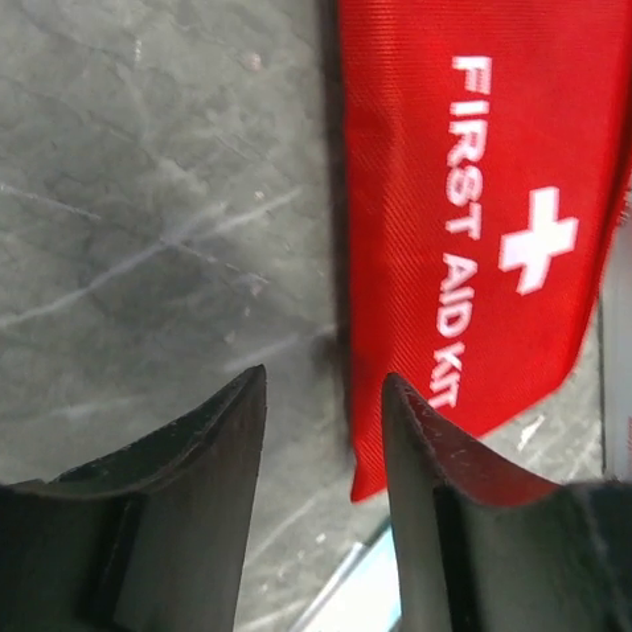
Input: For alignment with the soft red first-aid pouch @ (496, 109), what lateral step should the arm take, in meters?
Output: For the soft red first-aid pouch @ (496, 109): 0.049 m to the right.
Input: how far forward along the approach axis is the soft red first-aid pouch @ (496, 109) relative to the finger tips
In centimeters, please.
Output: About 5.9 cm.
